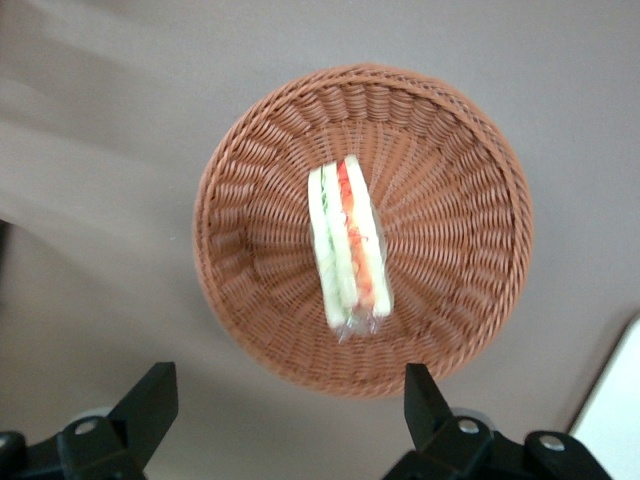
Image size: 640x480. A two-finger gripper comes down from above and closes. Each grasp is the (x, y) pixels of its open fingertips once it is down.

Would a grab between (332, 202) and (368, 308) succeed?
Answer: No

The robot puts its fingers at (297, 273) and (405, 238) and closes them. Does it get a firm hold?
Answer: Yes

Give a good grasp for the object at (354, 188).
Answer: [[301, 253], [394, 228]]

